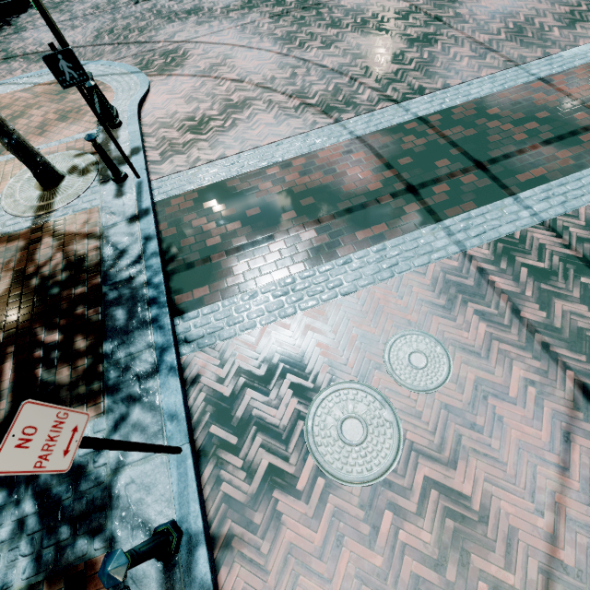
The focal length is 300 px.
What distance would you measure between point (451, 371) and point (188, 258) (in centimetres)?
396

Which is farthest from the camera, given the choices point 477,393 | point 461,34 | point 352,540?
point 461,34

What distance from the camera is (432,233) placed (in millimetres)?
4414

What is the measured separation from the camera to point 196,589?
8.46 ft

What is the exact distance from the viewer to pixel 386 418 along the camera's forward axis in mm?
3232

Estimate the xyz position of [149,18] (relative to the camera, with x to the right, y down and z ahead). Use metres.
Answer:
(-4.96, -9.44, 10.09)

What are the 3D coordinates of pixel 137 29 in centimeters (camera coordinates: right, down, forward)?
(-518, -877, 973)

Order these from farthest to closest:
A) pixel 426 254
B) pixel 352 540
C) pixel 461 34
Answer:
pixel 461 34, pixel 426 254, pixel 352 540

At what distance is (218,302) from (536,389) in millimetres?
3963

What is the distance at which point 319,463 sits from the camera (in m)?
3.09

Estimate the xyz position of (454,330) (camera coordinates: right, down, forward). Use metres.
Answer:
(1.98, 0.44, 3.66)

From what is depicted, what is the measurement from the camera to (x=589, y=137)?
511cm

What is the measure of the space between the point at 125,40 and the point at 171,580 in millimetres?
13284

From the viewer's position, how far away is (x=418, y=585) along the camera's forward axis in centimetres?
257

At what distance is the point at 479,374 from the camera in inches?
133

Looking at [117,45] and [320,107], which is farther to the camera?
[117,45]

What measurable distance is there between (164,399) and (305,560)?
2.15 m

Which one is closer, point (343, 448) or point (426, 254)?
point (343, 448)

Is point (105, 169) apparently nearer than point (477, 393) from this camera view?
No

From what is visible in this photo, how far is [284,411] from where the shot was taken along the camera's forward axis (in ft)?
11.1

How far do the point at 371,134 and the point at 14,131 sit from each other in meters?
6.24

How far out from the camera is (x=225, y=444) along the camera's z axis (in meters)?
3.27

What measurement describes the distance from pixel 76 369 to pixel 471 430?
4.71 m
